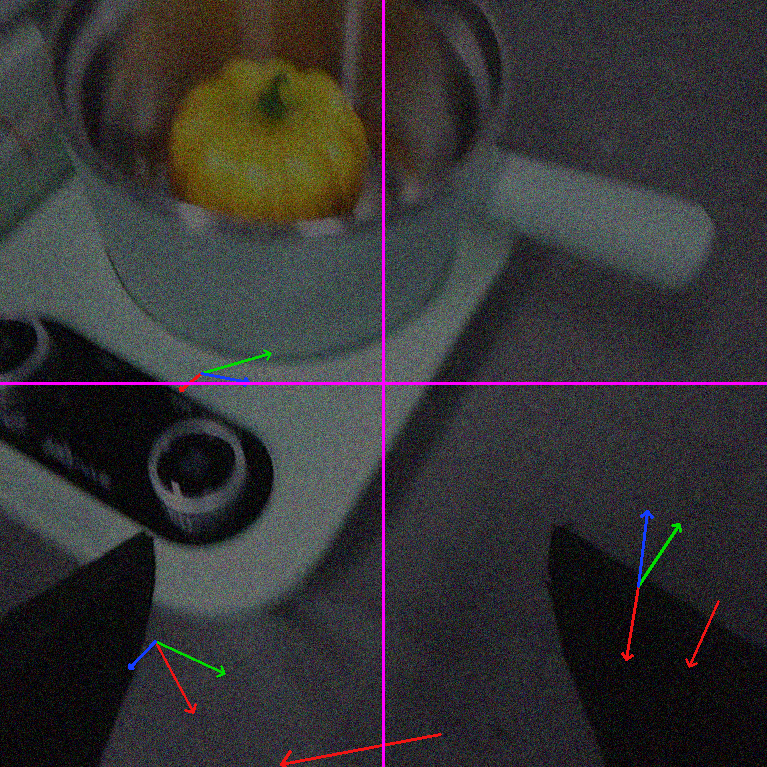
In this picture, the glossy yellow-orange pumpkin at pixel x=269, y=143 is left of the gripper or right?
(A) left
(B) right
A

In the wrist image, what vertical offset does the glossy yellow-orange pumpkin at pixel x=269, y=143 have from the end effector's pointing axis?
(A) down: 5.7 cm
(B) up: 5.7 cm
B

